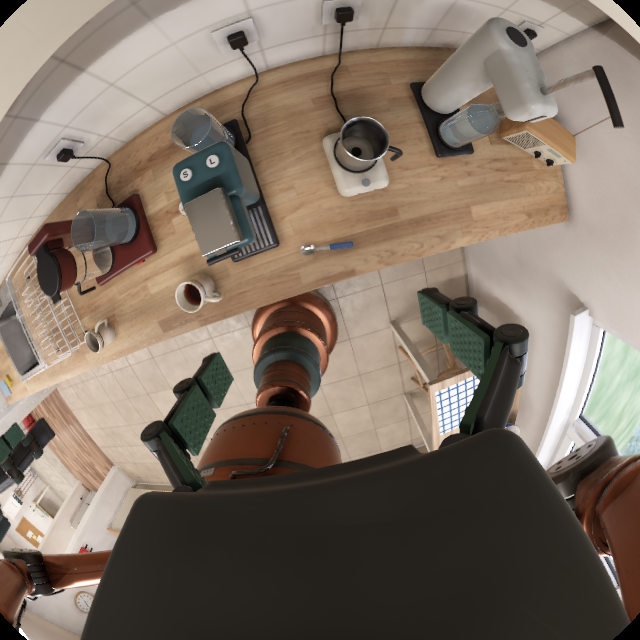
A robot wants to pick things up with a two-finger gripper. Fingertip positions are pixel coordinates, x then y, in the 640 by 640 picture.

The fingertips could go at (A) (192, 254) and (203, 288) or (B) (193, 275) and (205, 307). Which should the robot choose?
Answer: B

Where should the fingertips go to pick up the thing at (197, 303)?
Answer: [[191, 275], [205, 308]]

